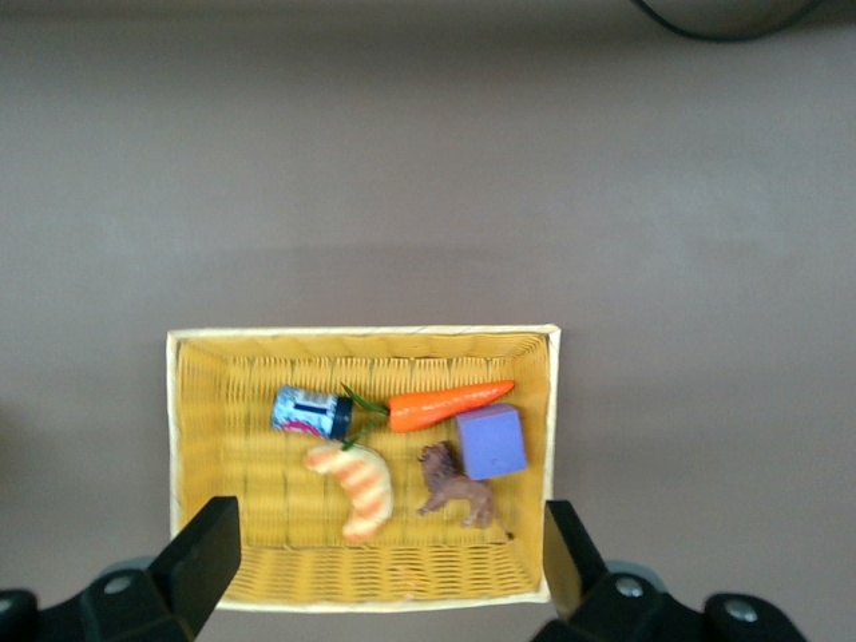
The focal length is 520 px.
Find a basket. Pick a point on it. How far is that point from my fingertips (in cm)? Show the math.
Where the fingertips would meet: at (397, 511), depth ~ 16.4 cm
Basket: at (425, 562), depth ~ 55.9 cm
Ahead = object depth - fingertip depth = 55.9 - 16.4 = 39.5 cm
Right of the fingertips ~ 0.5 cm
Down from the fingertips ~ 20.0 cm
Distance = sqrt(ahead**2 + right**2 + down**2) = sqrt(39.5**2 + 0.5**2 + 20.0**2) = 44.3 cm
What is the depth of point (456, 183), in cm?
57.5
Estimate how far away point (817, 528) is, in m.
0.61
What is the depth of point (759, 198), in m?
0.59
